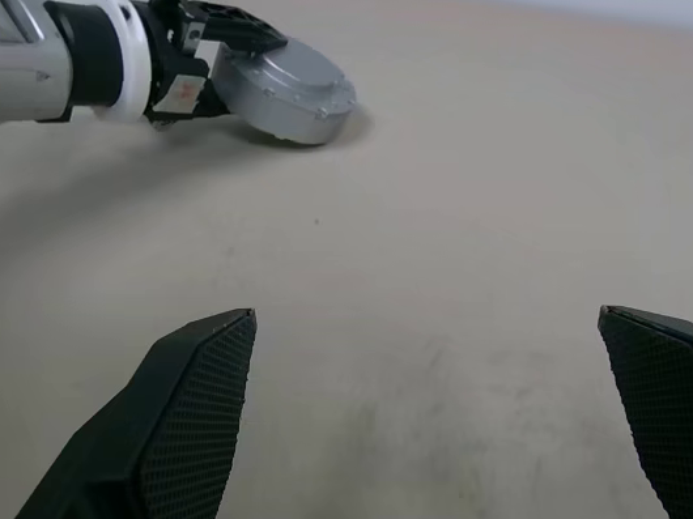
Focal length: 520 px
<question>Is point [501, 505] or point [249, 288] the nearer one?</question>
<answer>Going with point [501, 505].</answer>
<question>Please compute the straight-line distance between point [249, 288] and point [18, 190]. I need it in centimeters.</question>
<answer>Roughly 16.0 cm in a straight line.</answer>
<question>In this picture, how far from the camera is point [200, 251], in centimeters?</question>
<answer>25.0 cm or so.</answer>
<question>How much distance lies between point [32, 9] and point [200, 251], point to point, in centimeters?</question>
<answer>Close to 12.5 cm.</answer>
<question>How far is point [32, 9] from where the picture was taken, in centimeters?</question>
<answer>Approximately 23.1 cm.</answer>
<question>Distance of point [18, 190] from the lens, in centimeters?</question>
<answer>It's roughly 29.2 cm from the lens.</answer>
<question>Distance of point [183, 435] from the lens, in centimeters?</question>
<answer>Roughly 6.9 cm.</answer>
